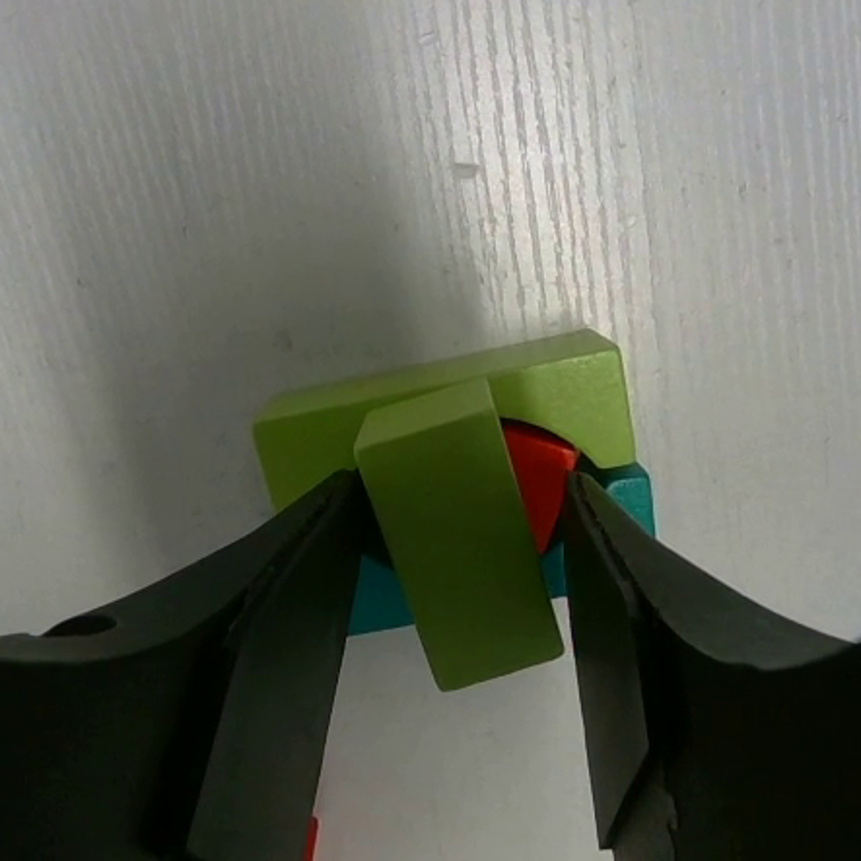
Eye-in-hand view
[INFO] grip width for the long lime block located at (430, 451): 1.0 inches
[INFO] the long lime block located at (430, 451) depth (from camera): 5.2 inches
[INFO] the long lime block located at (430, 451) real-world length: 2.1 inches
